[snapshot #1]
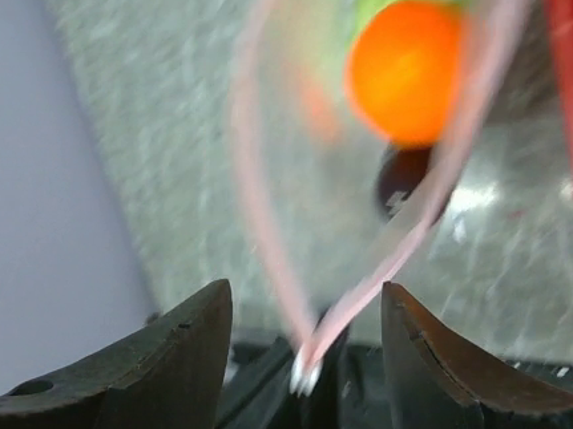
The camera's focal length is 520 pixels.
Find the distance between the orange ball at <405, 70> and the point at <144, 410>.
About 22.1 cm
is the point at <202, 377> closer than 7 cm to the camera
No
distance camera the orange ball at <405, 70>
About 25.9 cm
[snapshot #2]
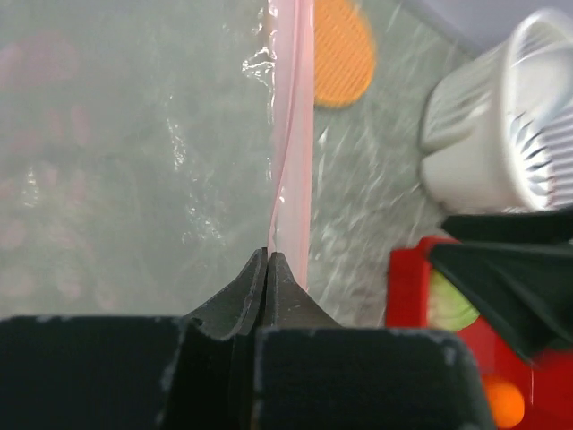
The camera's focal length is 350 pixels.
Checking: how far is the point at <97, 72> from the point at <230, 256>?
About 23.6 cm
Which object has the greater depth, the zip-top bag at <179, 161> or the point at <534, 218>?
The zip-top bag at <179, 161>
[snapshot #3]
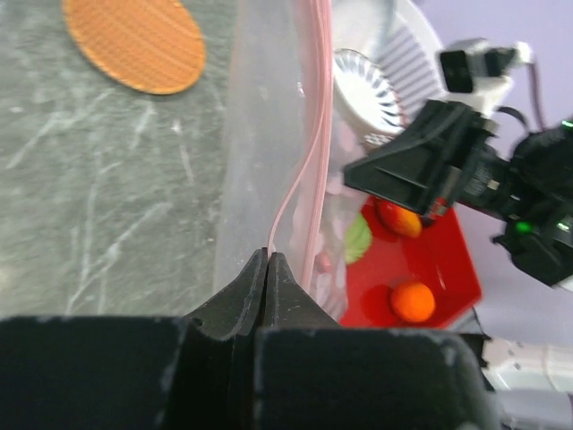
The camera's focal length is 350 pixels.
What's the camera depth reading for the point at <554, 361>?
About 47.0 cm
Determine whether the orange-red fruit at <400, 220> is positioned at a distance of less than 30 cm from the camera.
No
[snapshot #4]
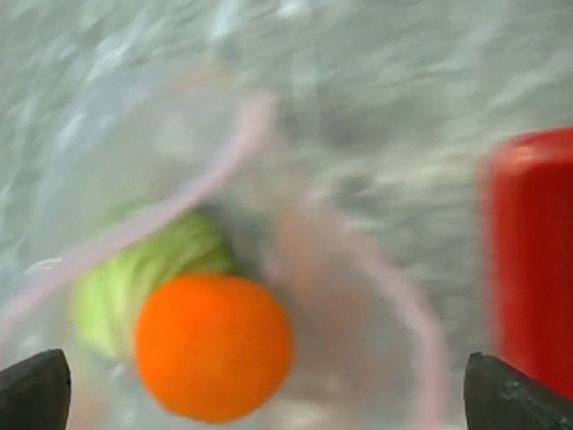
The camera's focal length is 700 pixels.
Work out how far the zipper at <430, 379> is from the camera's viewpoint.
About 36.4 cm
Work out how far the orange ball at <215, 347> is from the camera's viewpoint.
About 30.5 cm
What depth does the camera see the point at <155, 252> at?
About 37.4 cm
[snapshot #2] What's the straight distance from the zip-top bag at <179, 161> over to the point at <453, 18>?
About 59.9 cm
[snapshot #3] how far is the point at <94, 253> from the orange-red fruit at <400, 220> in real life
About 51.8 cm
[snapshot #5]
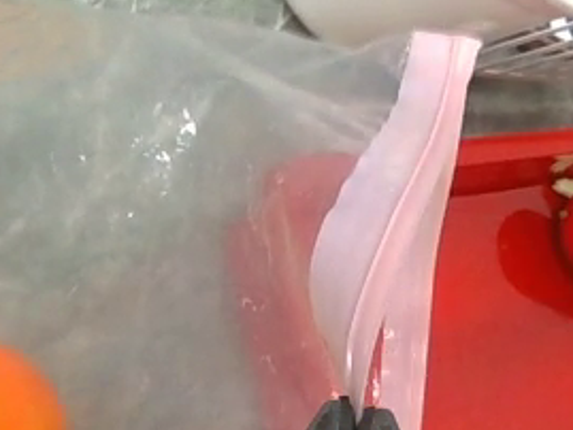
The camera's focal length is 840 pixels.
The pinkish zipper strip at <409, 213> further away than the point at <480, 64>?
No
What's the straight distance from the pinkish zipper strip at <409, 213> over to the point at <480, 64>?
About 33.4 cm
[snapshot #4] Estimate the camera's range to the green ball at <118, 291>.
About 37.7 cm
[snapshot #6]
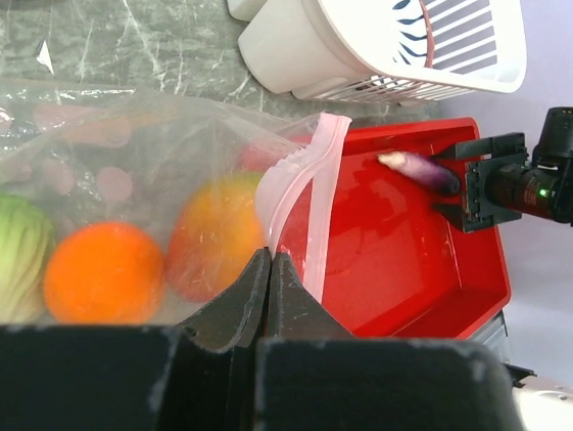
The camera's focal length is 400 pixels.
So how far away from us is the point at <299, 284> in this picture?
About 10.9 cm
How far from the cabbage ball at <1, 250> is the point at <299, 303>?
About 23.5 cm
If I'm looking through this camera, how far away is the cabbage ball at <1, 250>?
About 24.6 cm
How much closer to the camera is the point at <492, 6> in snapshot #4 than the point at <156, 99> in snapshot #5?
5.2 cm
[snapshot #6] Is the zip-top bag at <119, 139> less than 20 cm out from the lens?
No
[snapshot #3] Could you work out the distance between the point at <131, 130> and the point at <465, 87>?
About 38.0 cm
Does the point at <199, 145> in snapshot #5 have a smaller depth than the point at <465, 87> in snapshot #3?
No
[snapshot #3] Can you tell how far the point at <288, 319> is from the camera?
About 7.8 cm
